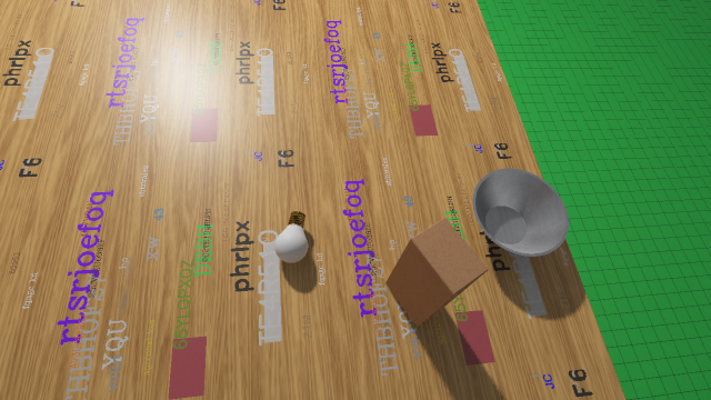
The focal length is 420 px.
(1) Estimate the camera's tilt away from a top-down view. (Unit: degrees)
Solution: About 29 deg.
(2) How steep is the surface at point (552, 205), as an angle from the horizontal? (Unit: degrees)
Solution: About 58 deg.
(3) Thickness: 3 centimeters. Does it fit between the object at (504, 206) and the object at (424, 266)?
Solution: Yep.
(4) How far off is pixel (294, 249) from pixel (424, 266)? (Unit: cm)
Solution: About 14 centimeters.
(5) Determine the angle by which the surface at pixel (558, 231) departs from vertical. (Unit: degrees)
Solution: About 33 deg.
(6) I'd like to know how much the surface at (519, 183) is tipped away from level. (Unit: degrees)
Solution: About 57 deg.
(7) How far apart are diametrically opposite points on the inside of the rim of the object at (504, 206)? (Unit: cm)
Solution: About 10 centimeters.
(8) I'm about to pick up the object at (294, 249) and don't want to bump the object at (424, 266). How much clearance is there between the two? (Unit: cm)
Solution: About 9 centimeters.
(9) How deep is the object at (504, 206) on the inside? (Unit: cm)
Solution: About 4 centimeters.
